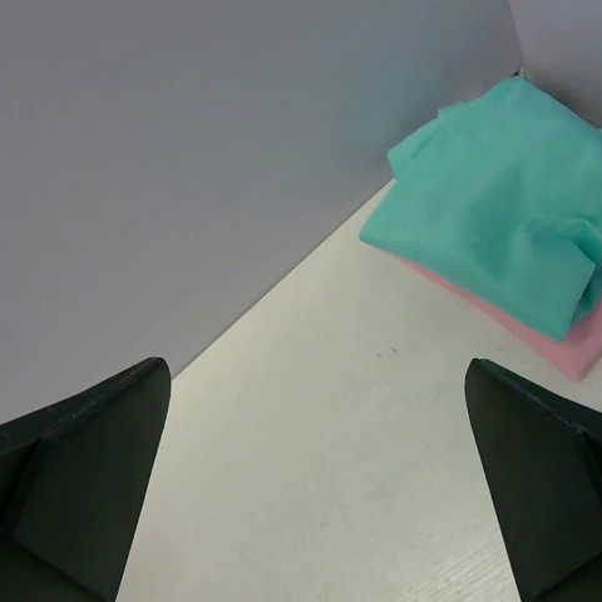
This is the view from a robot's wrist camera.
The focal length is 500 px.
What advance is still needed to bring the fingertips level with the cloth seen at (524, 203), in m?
0.234m

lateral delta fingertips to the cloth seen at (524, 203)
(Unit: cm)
right: 17.1cm

